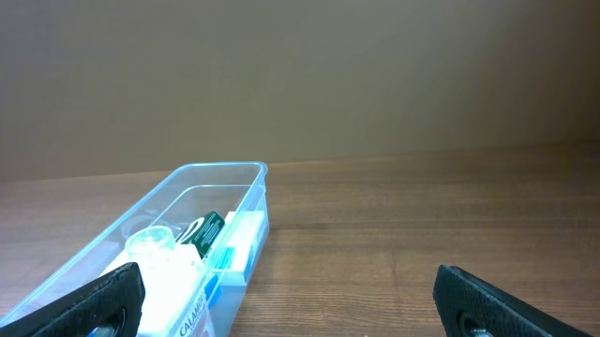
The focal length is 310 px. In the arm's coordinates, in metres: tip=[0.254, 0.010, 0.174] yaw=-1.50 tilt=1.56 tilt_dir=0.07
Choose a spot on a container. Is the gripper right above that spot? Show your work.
Container: at (221, 187)
Spot straight below the gripper: below the image
Gap right in the image ≈ -0.121 m
Gap up in the image ≈ 0.303 m
Image right, in the arm's axes = (cos(yaw), sin(yaw)) = (cos(-1.50), sin(-1.50)) = (0.071, -0.997)
Image up, in the arm's axes = (-sin(yaw), cos(yaw)) = (0.997, 0.071)
Move = gap right * image right + gap up * image up = -0.121 * (0.071, -0.997) + 0.303 * (0.997, 0.071) = (0.293, 0.142) m
Goal = tip + move = (0.254, 0.010) + (0.293, 0.142) = (0.547, 0.152) m
Length of the move = sqrt(0.293^2 + 0.142^2) = 0.326 m
Lined up (within 0.02 m)? 0.326 >= 0.02, so no
